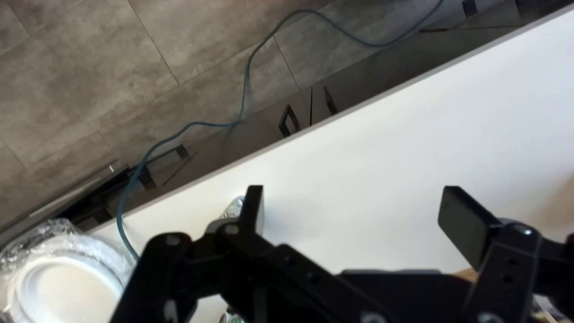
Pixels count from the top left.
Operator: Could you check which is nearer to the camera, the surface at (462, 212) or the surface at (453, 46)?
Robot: The surface at (462, 212)
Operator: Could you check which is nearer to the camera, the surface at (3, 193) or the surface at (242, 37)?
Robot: The surface at (242, 37)
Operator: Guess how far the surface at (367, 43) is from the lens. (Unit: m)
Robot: Approximately 1.35 m
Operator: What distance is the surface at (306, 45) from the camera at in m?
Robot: Approximately 1.37 m
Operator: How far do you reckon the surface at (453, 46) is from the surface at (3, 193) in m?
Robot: Approximately 2.21 m
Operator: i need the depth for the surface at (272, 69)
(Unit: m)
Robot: Approximately 1.41 m
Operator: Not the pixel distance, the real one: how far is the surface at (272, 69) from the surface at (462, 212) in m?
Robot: Approximately 1.35 m
